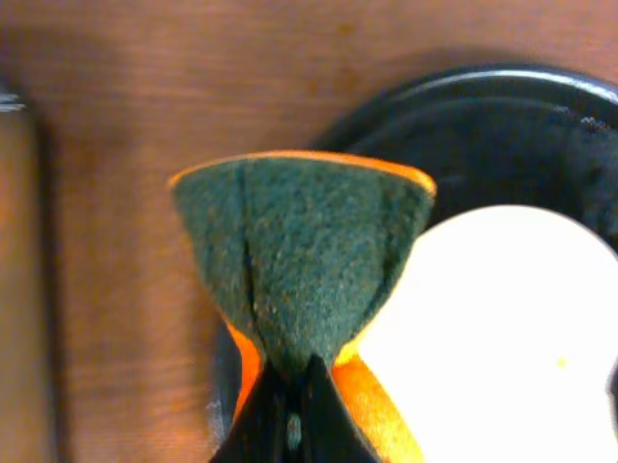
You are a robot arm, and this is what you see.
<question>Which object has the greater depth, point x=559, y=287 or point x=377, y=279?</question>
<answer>point x=559, y=287</answer>
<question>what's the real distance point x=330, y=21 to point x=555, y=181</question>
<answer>around 0.178 m</answer>
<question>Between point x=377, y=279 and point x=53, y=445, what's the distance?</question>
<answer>around 0.233 m</answer>
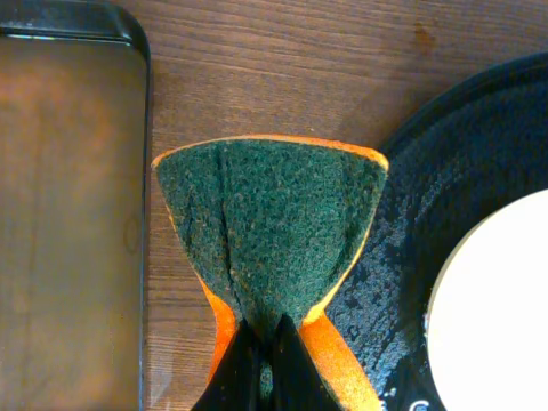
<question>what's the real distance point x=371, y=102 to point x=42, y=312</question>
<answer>around 0.250 m</answer>
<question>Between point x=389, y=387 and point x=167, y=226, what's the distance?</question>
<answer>around 0.186 m</answer>
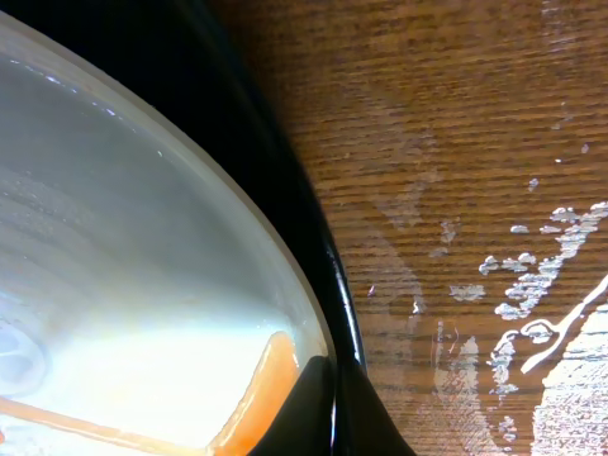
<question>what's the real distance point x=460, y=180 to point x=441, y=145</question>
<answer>around 0.010 m</answer>
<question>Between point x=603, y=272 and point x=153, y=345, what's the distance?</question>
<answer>around 0.121 m</answer>
